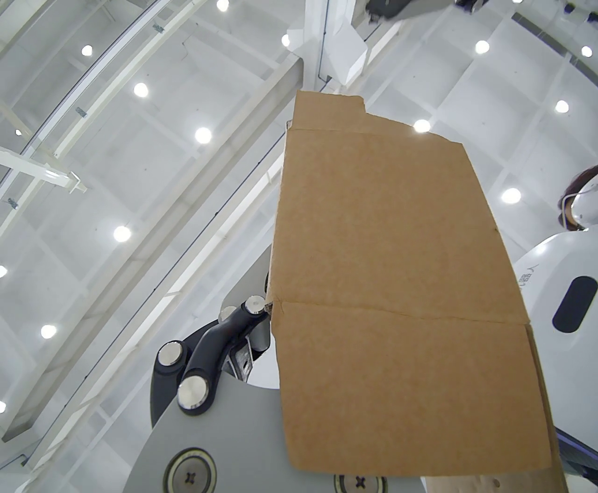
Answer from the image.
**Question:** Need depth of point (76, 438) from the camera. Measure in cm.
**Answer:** 352.6

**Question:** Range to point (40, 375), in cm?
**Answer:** 333.4

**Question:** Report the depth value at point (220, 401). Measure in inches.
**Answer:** 2.3

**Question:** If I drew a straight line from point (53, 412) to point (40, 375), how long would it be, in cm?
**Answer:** 96.6

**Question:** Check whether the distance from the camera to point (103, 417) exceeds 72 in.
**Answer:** Yes

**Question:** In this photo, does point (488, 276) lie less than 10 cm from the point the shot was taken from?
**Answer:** Yes

